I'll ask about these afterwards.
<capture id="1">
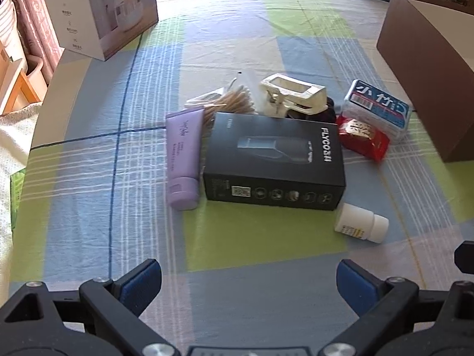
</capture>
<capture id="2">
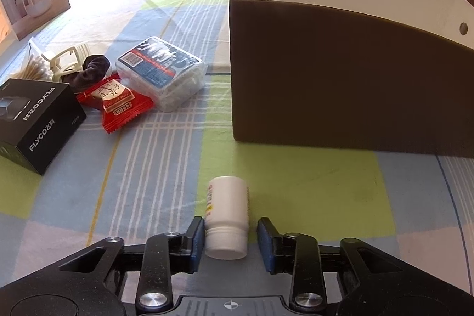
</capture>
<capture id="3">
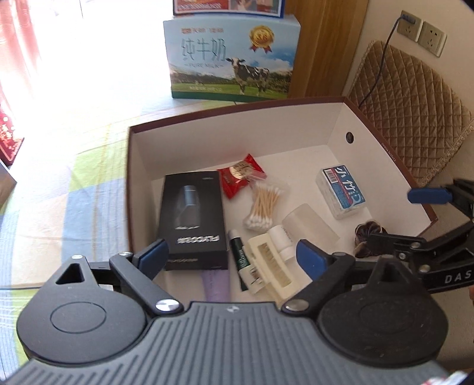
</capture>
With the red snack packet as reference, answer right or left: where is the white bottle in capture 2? right
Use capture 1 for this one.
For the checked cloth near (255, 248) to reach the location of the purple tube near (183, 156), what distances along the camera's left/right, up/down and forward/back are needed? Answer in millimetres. left 68 millimetres / up 84 millimetres / forward 12 millimetres
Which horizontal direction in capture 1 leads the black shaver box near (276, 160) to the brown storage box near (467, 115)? right
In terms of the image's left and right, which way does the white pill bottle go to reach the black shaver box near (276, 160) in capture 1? left
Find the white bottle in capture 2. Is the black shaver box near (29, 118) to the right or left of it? left
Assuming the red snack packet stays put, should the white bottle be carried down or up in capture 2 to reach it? up
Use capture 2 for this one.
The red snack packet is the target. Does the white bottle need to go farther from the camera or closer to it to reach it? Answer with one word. farther
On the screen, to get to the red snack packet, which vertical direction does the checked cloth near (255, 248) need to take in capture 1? up
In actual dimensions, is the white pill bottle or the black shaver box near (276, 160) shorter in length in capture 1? the white pill bottle
